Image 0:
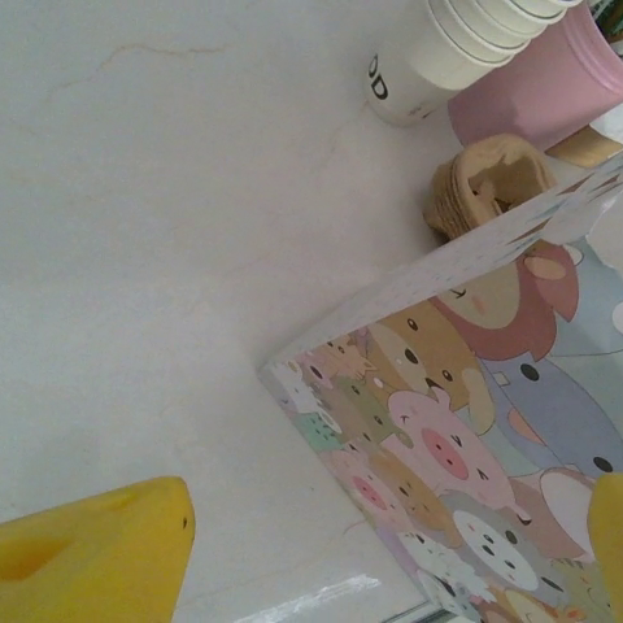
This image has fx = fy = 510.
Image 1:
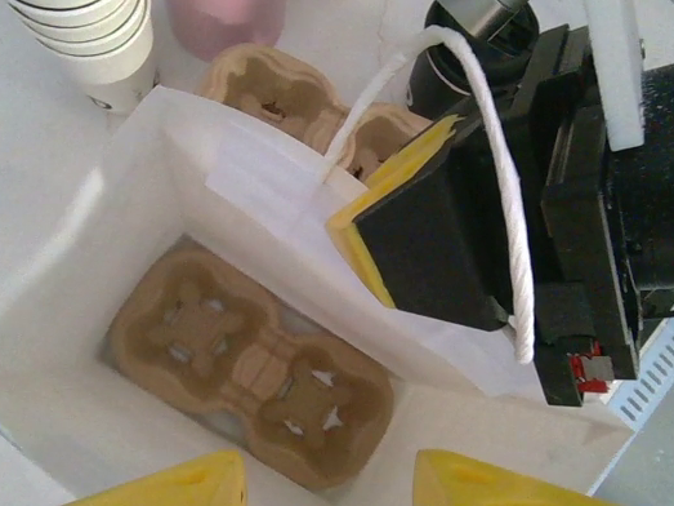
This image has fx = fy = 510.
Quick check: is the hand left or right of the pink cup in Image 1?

Right.

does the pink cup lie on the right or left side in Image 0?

Right.

